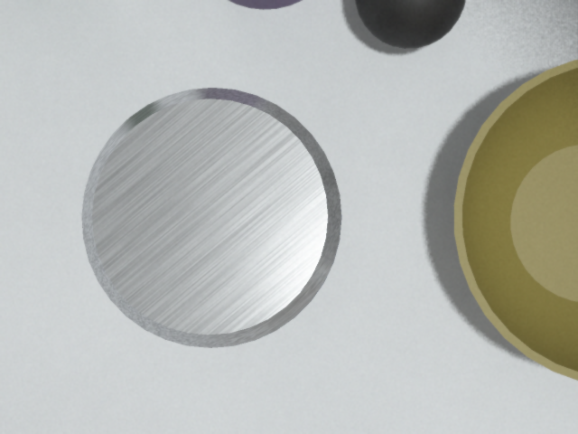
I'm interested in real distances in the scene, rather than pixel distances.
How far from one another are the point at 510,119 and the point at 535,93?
13 mm

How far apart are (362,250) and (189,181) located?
0.125 meters

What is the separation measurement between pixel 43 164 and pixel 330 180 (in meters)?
0.158

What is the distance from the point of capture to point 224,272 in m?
0.238

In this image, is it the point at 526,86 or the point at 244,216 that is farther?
the point at 526,86

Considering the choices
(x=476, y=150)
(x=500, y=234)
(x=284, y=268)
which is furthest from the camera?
(x=500, y=234)

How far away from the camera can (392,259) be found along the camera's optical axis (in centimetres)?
34.7

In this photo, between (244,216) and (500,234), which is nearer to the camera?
(244,216)

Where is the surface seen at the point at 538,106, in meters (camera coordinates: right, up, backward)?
(0.095, 0.042, -0.326)

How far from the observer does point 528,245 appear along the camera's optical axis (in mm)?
342

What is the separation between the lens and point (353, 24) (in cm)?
35.3

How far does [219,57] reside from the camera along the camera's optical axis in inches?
13.90

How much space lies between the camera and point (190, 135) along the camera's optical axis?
241 millimetres

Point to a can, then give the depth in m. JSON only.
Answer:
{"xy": [211, 217], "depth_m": 0.239}

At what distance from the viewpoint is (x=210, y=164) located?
24.0cm

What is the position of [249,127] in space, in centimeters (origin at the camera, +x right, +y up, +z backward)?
(-1.1, 2.5, -24.0)

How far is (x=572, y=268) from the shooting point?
1.120 feet

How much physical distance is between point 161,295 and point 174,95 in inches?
2.24
